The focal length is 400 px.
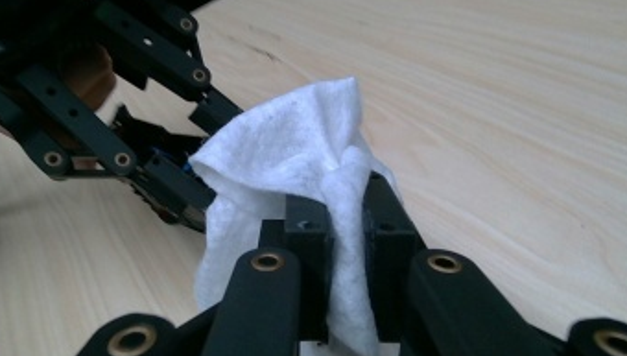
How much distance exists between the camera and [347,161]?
0.10 metres

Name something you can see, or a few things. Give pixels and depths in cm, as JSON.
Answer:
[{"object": "wipe", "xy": [308, 159], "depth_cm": 9.6}]

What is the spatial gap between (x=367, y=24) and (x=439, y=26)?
63 mm

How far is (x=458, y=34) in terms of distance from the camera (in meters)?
0.31

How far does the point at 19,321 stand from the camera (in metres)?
0.21

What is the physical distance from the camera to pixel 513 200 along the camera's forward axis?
0.651 ft

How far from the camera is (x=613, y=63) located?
0.813 ft

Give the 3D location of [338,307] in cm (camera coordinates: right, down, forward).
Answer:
(0.5, 2.5, 8.0)

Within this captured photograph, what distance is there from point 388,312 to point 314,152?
40 millimetres

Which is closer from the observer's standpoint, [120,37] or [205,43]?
[120,37]

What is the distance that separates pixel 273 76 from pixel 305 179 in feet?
0.83

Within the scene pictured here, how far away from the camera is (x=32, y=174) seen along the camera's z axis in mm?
314

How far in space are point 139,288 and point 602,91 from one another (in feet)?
0.92

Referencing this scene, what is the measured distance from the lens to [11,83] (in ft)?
0.44

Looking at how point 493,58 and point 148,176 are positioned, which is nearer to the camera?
point 148,176

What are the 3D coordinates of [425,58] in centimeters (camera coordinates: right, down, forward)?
(8.2, -8.9, 29.9)

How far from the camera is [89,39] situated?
0.510ft

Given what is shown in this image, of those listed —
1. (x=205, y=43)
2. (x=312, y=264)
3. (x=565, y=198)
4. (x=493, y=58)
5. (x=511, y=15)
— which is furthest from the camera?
(x=205, y=43)
